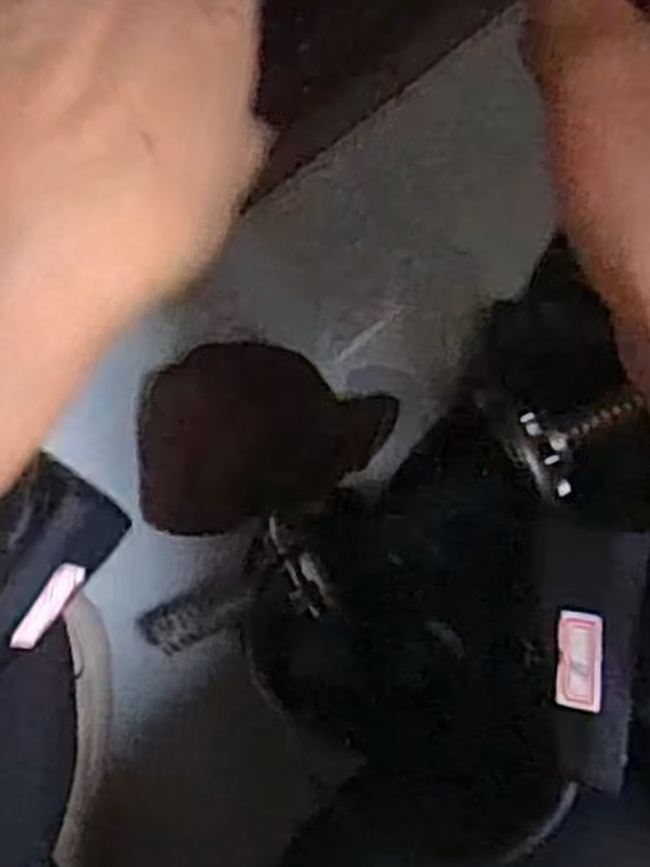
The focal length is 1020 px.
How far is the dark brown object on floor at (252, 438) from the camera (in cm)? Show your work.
Opposite edges: (136, 425), (395, 425)
Physical span ≈ 16.1 cm
Span in the image = 395 − 136 = 259 px
Depth = focal length × physical span ÷ span in the image = 1020 × 16.1 ÷ 259 = 63.4 cm
